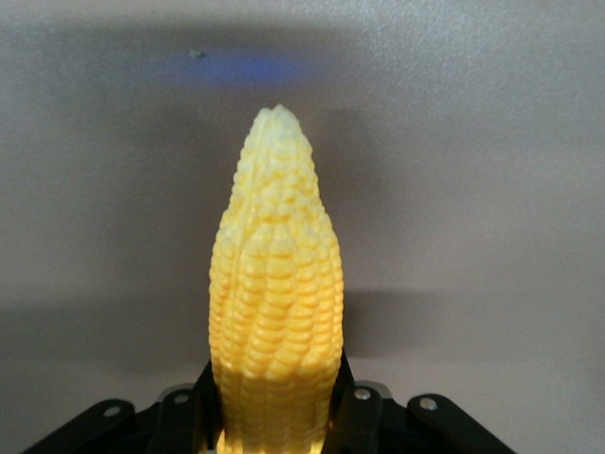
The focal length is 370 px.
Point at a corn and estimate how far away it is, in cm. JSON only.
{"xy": [276, 269], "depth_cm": 9.4}
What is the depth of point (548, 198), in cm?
13.5
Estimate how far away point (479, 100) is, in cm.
12.1
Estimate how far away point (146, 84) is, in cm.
11.8
